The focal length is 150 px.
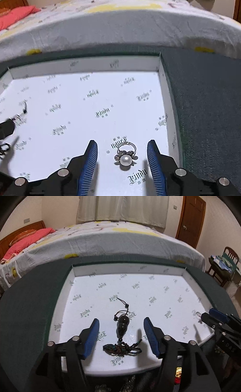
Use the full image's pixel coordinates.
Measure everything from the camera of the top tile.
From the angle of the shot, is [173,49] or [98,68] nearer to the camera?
[98,68]

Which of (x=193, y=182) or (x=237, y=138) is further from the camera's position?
(x=237, y=138)

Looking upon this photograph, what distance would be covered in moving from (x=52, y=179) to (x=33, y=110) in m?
0.166

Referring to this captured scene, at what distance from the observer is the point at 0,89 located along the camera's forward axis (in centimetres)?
24.4

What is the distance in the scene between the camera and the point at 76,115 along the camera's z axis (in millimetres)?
185

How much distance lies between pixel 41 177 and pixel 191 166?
15.7 centimetres

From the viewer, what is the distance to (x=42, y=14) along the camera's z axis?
795 millimetres

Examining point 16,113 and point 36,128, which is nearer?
point 36,128

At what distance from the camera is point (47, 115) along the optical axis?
0.189 m

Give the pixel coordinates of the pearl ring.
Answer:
[125, 158]

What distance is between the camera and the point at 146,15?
36.4cm

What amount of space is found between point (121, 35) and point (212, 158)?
377 mm

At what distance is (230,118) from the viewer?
0.549 ft

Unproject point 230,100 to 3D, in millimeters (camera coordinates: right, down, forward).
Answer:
(180, 1, 194)

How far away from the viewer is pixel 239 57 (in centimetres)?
35.7

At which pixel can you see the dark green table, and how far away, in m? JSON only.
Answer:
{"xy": [231, 120], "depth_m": 0.163}

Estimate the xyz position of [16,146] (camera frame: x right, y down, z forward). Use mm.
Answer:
(-137, 61, 153)

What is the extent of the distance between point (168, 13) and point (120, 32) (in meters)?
0.149

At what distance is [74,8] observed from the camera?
0.696 m
